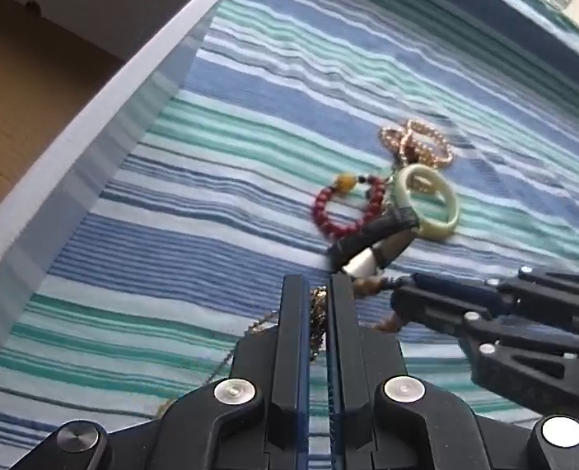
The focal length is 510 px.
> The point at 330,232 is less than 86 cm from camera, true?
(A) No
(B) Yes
B
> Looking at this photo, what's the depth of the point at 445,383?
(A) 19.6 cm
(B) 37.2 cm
B
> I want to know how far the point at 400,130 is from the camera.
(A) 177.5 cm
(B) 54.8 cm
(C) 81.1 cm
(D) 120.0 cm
B
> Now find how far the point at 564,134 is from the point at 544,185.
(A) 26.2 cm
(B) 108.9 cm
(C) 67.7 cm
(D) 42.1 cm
A
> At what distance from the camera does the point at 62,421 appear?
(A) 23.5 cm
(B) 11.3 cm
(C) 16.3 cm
A
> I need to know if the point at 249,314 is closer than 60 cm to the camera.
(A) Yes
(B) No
A
